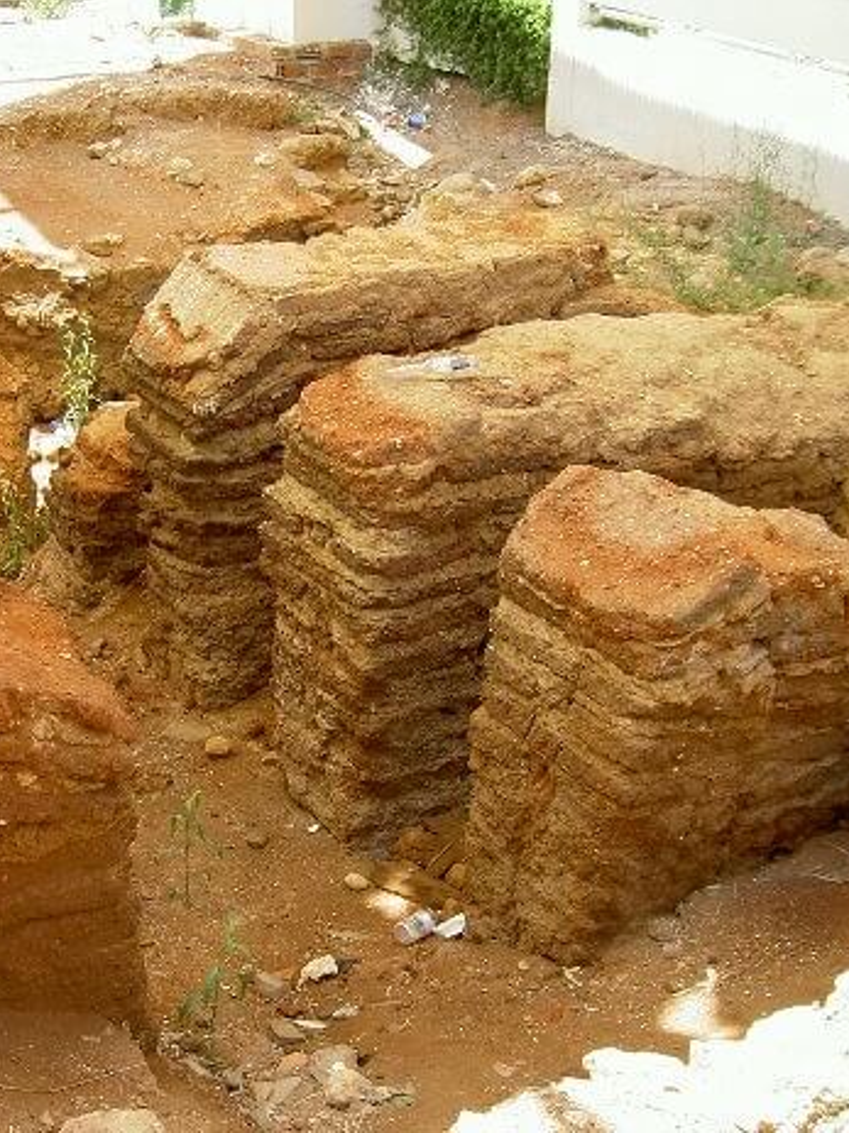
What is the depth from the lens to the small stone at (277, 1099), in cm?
464.1
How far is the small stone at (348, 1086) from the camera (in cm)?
463.7
